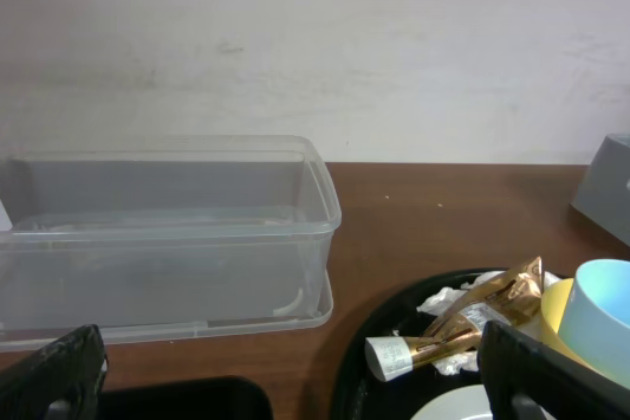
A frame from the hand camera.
Query: Are my finger tips less than 50 cm off from the light-blue cup?
Result: yes
